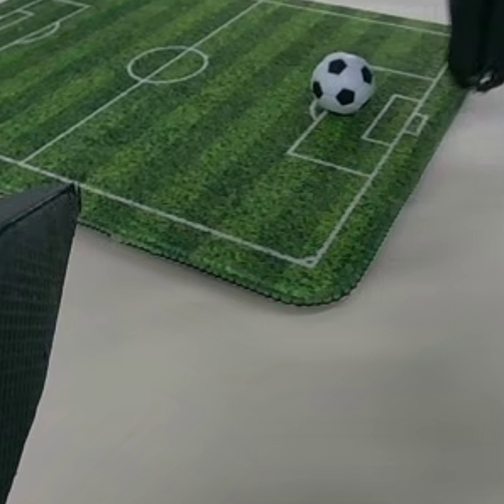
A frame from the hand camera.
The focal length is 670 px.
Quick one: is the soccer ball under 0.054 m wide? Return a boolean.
True
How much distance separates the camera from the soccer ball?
Looks like 0.244 m.
